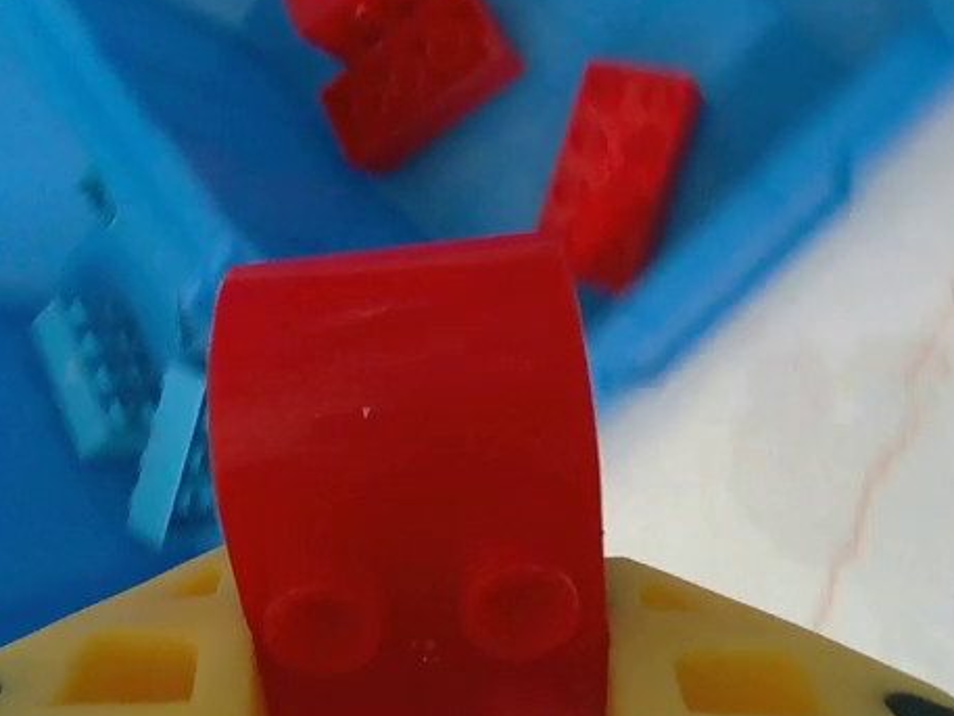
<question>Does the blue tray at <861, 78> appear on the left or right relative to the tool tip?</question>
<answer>right</answer>
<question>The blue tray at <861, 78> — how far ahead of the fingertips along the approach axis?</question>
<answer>approximately 11.1 centimetres</answer>
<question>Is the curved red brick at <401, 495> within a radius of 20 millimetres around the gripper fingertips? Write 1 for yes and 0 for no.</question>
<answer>0</answer>
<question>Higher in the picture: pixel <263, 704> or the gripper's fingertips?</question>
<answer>the gripper's fingertips</answer>
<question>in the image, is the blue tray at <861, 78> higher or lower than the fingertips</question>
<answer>higher</answer>
